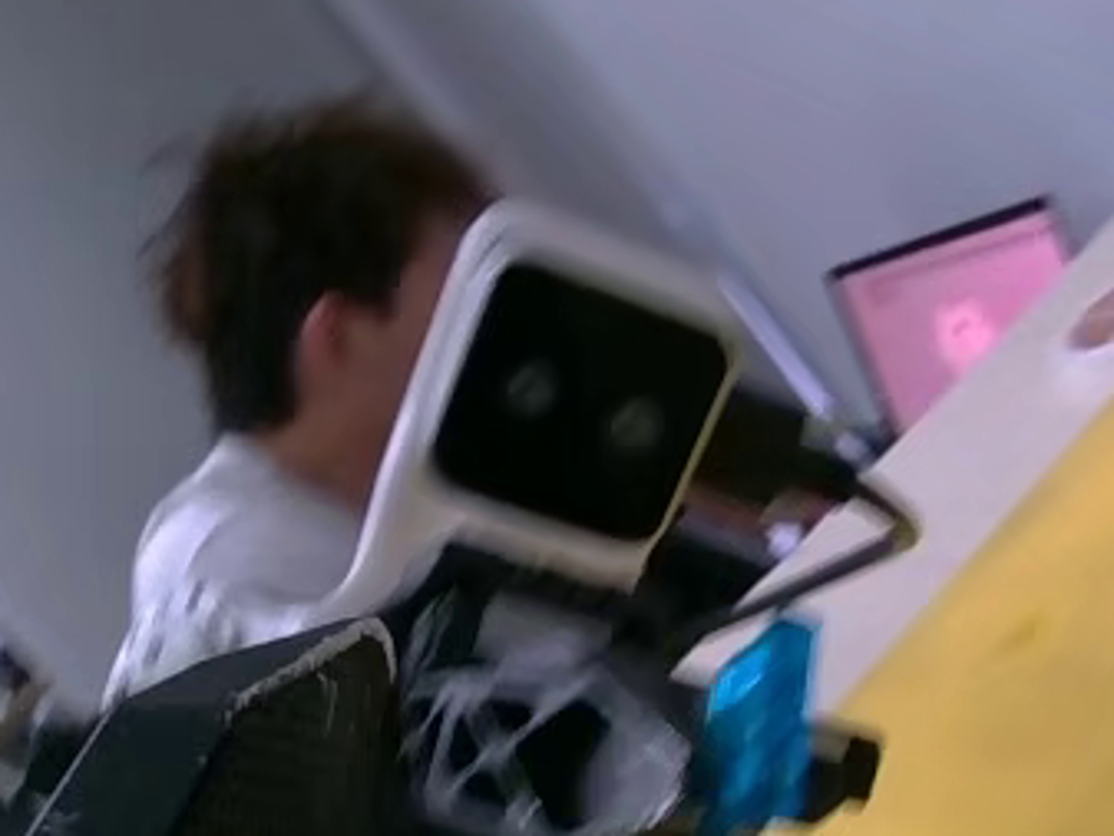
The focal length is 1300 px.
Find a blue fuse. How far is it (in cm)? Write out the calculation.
Pixel: (758, 708)
Opposite edges: (752, 832), (759, 637)
Apparent span = sqrt((759 - 752)^2 + (832 - 637)^2) = 195 px
Real span ≈ 2.8 cm
Depth = focal length * real span / apparent span = 1300 * 2.8 / 195 = 18.7 cm
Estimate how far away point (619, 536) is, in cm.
20.2
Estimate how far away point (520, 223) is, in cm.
19.6
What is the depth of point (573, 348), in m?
0.197
